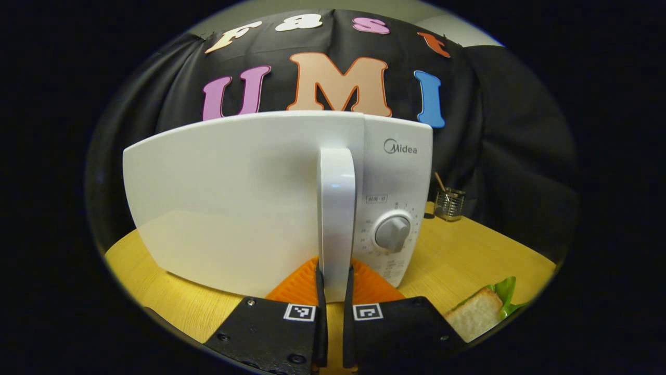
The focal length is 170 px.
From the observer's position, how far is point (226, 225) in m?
0.125

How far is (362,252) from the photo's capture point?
147 mm

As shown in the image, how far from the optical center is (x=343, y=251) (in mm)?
107

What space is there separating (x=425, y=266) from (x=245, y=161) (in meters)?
0.325

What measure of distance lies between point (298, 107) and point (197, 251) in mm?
487

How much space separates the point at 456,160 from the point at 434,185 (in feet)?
0.583

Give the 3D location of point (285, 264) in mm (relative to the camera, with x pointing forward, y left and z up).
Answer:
(143, 44, -81)

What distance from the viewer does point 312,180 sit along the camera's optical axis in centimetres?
12.3

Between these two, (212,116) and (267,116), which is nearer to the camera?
(267,116)

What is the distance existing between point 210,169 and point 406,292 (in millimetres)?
295

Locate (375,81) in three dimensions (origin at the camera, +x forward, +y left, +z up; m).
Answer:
(0.435, -0.149, 0.420)

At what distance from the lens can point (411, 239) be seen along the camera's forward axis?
0.152 meters

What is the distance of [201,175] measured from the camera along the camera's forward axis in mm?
110

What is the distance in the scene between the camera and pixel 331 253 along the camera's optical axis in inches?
4.22

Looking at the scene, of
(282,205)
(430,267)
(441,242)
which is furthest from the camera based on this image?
(441,242)

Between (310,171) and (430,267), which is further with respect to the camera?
(430,267)

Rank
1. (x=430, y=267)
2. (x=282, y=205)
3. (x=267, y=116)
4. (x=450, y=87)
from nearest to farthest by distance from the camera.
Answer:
(x=267, y=116) → (x=282, y=205) → (x=430, y=267) → (x=450, y=87)

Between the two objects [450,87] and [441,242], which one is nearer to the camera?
[441,242]

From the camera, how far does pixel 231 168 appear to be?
112 mm

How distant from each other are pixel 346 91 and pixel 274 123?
0.455 metres

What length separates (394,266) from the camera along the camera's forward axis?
0.159 m

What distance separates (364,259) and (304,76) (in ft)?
1.868

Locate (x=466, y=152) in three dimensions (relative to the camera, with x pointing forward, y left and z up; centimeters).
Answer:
(54.2, -60.2, 19.4)
